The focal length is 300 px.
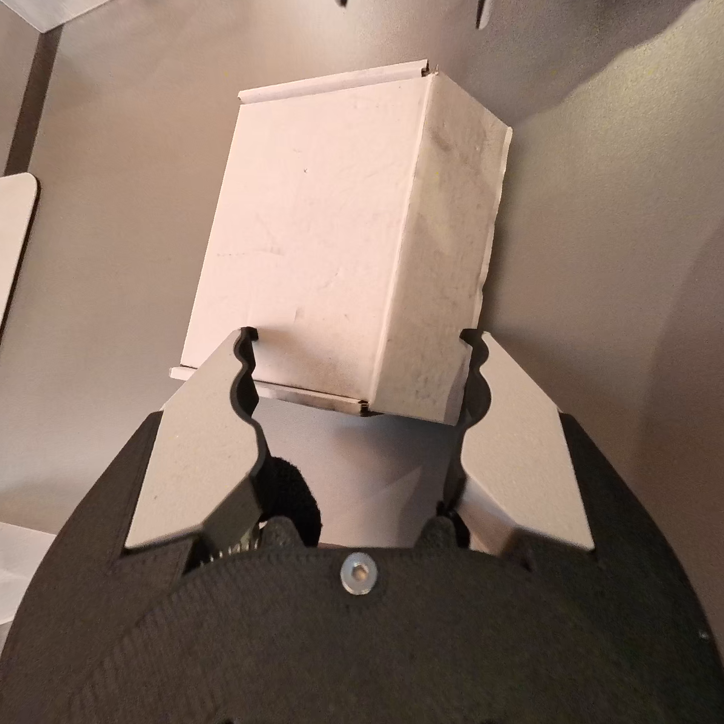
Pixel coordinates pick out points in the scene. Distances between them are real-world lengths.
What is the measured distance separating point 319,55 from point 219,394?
0.269 m

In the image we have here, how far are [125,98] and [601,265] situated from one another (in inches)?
16.79

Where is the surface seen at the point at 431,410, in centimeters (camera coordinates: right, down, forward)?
(3.1, 2.2, 13.7)

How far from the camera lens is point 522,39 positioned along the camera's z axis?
0.176 meters

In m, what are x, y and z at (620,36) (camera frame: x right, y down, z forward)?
(0.136, -0.172, 0.160)

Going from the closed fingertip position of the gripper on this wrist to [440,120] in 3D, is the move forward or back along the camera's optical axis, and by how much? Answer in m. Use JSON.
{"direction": "back", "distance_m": 0.019}

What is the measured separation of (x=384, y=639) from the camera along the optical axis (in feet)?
0.139

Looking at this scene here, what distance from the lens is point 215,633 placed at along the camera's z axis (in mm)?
43

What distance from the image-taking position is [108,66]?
310 mm

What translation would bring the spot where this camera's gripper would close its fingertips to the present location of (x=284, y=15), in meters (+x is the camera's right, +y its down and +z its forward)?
(-0.061, -0.259, 0.089)

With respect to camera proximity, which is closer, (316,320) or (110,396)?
(316,320)

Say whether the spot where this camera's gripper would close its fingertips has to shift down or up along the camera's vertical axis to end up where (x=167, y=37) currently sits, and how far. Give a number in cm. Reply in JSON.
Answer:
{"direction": "up", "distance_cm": 29.0}

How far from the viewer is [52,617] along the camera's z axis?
0.156ft

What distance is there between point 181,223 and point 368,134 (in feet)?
0.596

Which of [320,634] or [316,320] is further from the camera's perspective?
[316,320]

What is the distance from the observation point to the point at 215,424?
0.082m

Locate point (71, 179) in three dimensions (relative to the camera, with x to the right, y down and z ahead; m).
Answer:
(-0.289, -0.181, 0.301)

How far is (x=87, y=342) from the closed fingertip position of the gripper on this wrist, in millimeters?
255

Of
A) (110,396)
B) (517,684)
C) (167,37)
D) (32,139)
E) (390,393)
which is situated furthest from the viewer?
(32,139)

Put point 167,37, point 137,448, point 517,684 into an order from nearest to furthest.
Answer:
point 517,684 → point 137,448 → point 167,37

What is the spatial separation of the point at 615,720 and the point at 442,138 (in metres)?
0.171

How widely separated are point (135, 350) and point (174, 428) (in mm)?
204

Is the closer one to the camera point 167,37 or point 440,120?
point 440,120

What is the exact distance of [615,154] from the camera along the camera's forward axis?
0.153 meters

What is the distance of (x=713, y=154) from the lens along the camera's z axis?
140 mm

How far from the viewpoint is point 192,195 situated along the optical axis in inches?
9.58

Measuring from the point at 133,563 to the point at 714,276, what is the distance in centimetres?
22.3
